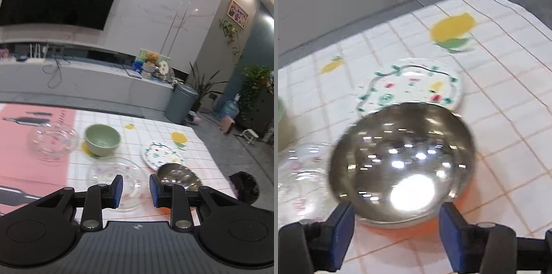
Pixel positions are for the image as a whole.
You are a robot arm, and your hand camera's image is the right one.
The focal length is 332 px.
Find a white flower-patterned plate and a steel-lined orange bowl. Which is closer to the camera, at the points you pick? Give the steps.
White flower-patterned plate: pixel (412, 89), depth ≈ 42.1 cm
Steel-lined orange bowl: pixel (403, 160), depth ≈ 29.2 cm
Compare the depths: 29.2 < 42.1
Answer: steel-lined orange bowl
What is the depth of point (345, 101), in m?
0.448
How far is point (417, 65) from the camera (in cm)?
44.8
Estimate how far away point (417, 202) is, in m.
0.269
